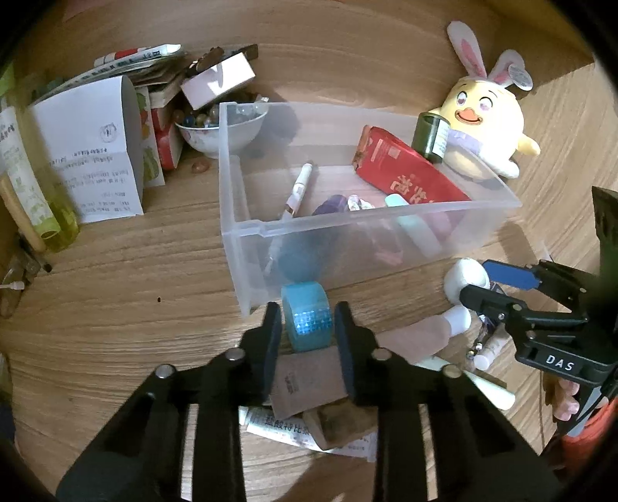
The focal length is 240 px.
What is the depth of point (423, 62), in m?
0.262
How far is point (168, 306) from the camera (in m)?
0.138
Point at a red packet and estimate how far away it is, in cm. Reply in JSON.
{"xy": [389, 164], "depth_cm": 21.8}
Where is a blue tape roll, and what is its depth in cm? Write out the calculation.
Position in the image: (305, 302)
Opposite edges: (302, 283), (313, 349)
Span in pixels = sqrt((313 - 302)**2 + (349 - 283)**2) = 67 px
Real span ~ 3.5 cm
Distance = focal length * real span / span in pixels = 240 * 3.5 / 67 = 12.5 cm
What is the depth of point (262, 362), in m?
0.074
